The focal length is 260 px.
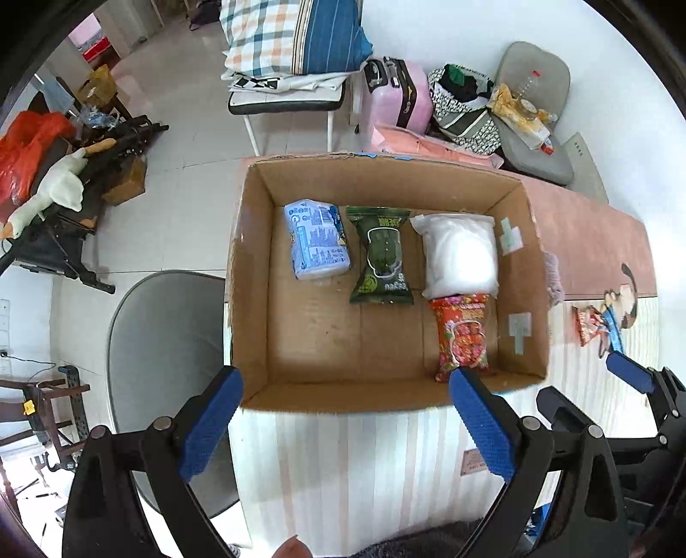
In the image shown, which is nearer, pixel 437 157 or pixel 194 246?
pixel 437 157

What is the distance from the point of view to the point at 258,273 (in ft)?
0.912

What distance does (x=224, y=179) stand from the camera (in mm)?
1068

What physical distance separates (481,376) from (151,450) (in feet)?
1.048

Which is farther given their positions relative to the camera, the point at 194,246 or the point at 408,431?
the point at 194,246

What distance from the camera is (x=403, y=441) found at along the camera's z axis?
0.297 metres

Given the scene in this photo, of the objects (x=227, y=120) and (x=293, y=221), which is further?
(x=227, y=120)

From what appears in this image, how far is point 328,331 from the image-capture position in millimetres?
309

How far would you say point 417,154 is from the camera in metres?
0.778

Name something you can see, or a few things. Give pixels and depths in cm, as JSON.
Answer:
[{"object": "box", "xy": [253, 275], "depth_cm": 26.4}]

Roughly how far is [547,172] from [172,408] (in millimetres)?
1216

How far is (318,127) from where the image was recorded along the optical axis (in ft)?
3.728

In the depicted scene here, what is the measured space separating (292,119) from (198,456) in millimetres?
1442

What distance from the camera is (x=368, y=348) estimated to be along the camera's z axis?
0.308m

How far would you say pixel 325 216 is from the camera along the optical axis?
29.6cm

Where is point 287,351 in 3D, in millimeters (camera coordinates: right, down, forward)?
(-67, 73, 303)

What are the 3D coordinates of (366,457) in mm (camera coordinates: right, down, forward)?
(30, 219, 292)

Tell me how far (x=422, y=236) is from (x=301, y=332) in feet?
0.620
